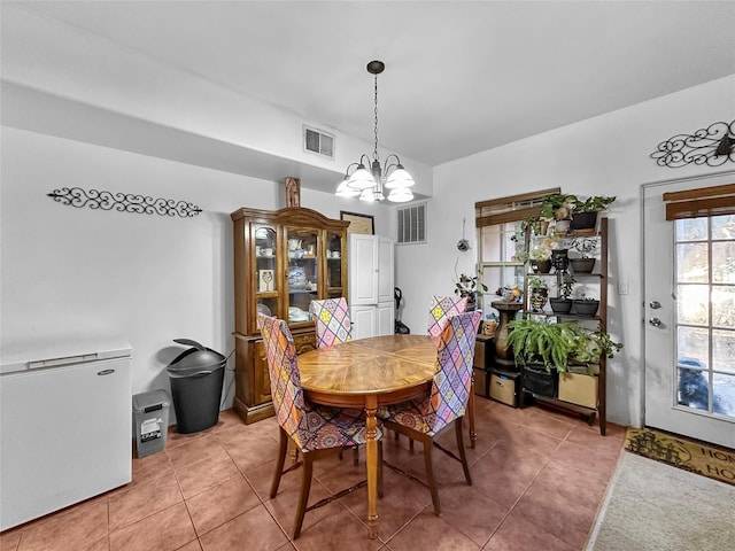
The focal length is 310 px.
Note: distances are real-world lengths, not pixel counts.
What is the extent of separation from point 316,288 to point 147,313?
153 cm

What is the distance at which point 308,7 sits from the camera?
1.67 metres

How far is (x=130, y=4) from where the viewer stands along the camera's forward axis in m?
1.64

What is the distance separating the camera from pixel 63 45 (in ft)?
5.80

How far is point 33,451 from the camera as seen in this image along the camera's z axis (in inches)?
67.4

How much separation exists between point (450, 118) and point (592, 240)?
1.75m

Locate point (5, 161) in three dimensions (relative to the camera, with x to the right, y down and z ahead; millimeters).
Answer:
(-2494, -786, 2100)

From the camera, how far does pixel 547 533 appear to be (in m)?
1.58

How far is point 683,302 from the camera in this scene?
8.25ft

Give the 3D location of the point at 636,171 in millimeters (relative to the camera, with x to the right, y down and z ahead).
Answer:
(2342, -904, 2652)

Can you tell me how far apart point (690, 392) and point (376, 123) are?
354cm

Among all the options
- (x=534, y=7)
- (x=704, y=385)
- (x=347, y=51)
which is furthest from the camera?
(x=704, y=385)

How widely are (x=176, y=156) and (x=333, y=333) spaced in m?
2.06

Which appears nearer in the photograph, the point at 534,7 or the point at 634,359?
the point at 534,7

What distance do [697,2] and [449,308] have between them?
2.36 m

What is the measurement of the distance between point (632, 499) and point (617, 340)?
4.54ft

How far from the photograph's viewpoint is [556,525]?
163cm

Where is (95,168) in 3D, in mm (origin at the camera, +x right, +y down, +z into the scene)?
(-2149, -850, 2414)

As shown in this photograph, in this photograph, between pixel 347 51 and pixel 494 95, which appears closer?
pixel 347 51

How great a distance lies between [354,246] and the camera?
3697 mm

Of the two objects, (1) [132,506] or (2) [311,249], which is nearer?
(1) [132,506]

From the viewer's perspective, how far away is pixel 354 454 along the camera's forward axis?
2232mm

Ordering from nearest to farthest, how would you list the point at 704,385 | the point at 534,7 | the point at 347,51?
the point at 534,7, the point at 347,51, the point at 704,385
